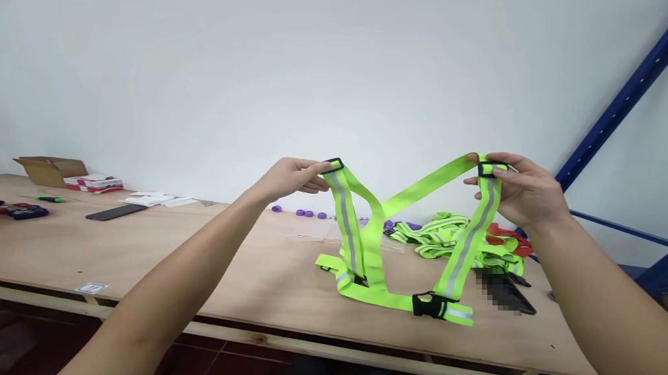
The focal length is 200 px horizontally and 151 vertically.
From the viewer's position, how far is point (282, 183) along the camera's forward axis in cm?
29.8

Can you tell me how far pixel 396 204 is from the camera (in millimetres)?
361

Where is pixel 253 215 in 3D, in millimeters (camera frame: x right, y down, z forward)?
(-110, 51, 272)

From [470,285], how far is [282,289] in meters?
0.569

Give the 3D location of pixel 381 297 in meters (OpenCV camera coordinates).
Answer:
(0.101, 0.310, 0.402)

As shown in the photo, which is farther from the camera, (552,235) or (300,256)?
(300,256)

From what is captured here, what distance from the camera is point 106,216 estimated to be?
27.82 inches

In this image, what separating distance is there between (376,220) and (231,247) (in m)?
0.249

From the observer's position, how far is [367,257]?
378mm

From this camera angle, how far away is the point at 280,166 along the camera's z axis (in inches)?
12.19

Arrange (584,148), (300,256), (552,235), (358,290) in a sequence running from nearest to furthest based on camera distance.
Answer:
(552,235) → (358,290) → (300,256) → (584,148)

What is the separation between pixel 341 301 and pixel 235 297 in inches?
8.58

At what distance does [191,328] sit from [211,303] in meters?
0.188

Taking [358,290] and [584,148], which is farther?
[584,148]

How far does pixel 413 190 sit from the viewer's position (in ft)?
1.160

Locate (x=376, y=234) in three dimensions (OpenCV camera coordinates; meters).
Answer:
(0.080, 0.116, 0.371)

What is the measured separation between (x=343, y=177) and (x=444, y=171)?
162 mm

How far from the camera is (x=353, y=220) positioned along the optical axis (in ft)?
1.224

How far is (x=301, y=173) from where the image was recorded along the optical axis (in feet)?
1.032

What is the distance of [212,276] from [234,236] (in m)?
0.066

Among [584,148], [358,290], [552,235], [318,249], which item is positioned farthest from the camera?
[584,148]

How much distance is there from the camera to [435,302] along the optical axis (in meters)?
0.337

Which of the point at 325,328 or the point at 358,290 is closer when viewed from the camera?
the point at 325,328
